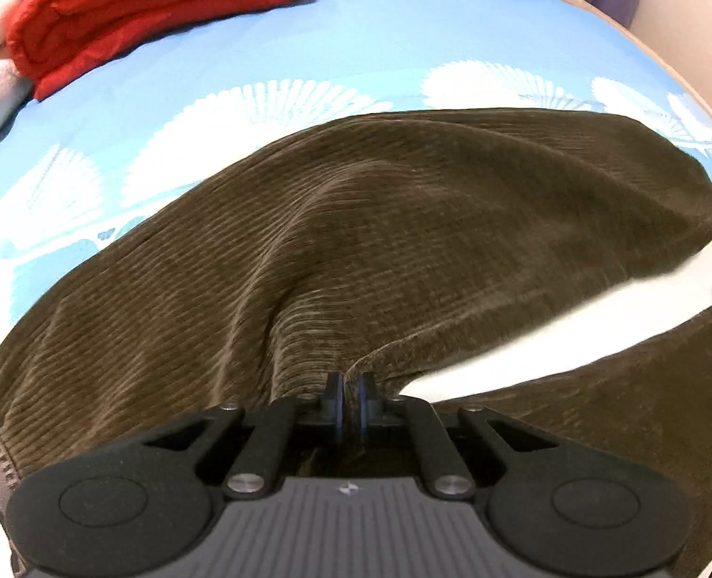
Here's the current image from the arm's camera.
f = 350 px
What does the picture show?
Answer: A black and grey gripper is at a piece of dark brown ribbed fabric lying on a blue sheet with white patterns, with something red and folded-looking behind it.
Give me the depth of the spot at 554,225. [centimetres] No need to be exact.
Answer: 22 cm.
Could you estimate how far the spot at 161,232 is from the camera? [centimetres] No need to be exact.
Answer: 22 cm.
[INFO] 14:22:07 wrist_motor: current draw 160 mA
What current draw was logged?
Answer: The logged current draw was 160 mA.
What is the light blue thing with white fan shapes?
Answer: It looks like a patterned bedsheet.
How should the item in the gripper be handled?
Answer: Hold it firmly by its edge and move it slowly so the fabric doesn't slip or bunch up.
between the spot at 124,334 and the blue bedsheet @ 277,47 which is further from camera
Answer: The blue bedsheet @ 277,47.
